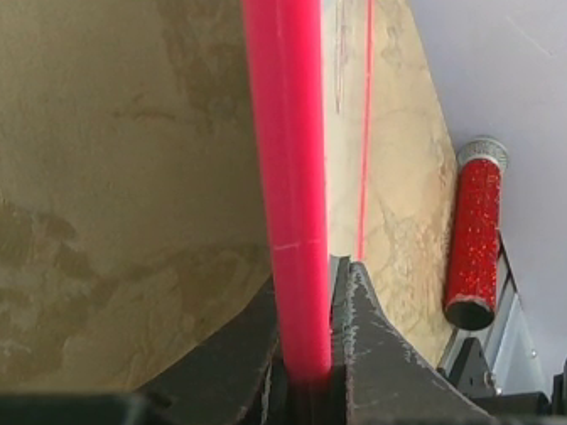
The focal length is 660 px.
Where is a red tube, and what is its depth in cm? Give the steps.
Location: (475, 233)
Edges: (451, 231), (500, 235)
Size in pixels = sqrt((500 - 451)^2 + (235 - 231)^2) = 49 px
Actual size: about 4.4 cm
Depth = focal length * actual size / size in pixels = 660 * 4.4 / 49 = 59.3 cm
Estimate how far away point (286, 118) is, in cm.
7.1
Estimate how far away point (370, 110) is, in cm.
47.5
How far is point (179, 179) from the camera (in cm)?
26.6
